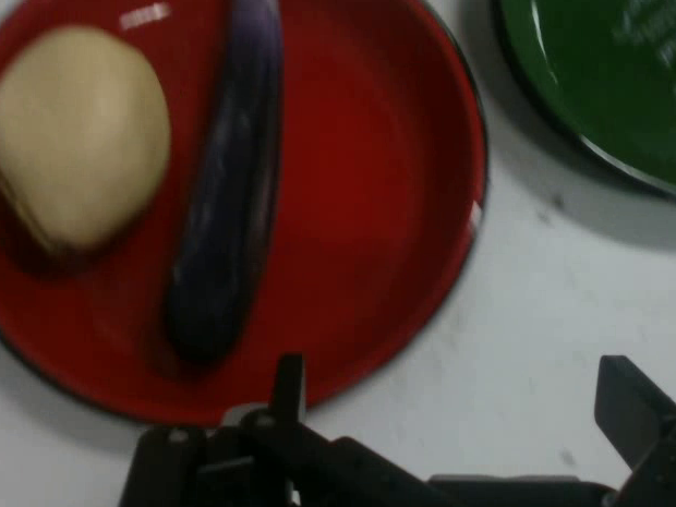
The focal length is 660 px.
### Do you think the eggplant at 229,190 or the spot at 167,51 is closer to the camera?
The eggplant at 229,190

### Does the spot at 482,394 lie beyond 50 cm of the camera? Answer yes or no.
No

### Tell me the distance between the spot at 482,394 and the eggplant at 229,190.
14.8 cm

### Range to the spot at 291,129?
33.4 cm

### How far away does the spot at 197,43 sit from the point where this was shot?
34.1 cm

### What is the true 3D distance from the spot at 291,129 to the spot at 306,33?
5.3 cm

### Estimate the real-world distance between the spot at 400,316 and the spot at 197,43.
17.6 cm

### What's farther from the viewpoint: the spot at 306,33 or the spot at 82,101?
The spot at 306,33

